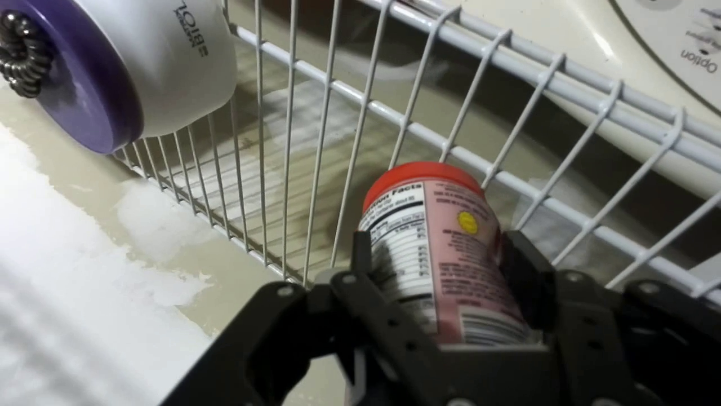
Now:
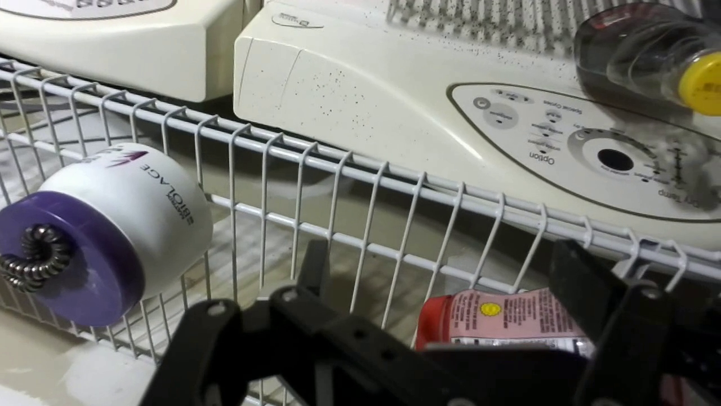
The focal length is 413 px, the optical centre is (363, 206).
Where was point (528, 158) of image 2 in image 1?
[678, 58]
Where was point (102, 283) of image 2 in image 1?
[90, 102]
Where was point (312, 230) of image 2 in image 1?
[345, 92]
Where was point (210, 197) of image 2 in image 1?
[235, 29]
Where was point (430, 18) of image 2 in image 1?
out of view
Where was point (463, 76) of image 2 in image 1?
out of view
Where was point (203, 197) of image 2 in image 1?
[227, 28]
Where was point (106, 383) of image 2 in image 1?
[152, 219]
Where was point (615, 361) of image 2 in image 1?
on the gripper
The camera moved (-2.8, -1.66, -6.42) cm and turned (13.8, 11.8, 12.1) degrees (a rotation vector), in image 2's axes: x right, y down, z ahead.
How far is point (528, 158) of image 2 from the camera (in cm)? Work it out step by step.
Match in image 1: (678, 58)
Lens distortion: small
Corrected for the turn = (678, 58) rotated by (-13.8, -11.8, -12.1) degrees = (525, 130)
Parallax in y = 130 − 158 = -28 px
Pixels from centre = 130 − 206 = -76 px
Depth = (focal length × move down − pixels from centre × move ahead) ÷ parallax = (413 × (-1.66) − (-76) × (-6.42)) ÷ (-28) = (-685.58 − 487.92) ÷ (-28) = -1173.5 ÷ (-28) = 41.9 cm
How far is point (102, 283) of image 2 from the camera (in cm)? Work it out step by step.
Match in image 1: (90, 102)
Lens distortion: small
Corrected for the turn = (90, 102) rotated by (-13.8, -11.8, -12.1) degrees = (-56, 272)
Parallax in x = -56 − 102 = -158 px
Pixels from centre = -56 − 363 = -419 px
Depth = (focal length × move right − pixels from centre × move ahead) ÷ parallax = (413 × (-2.8) − (-419) × (-6.42)) ÷ (-158) = (-1156.4 − 2689.98) ÷ (-158) = -3846.38 ÷ (-158) = 24.3 cm
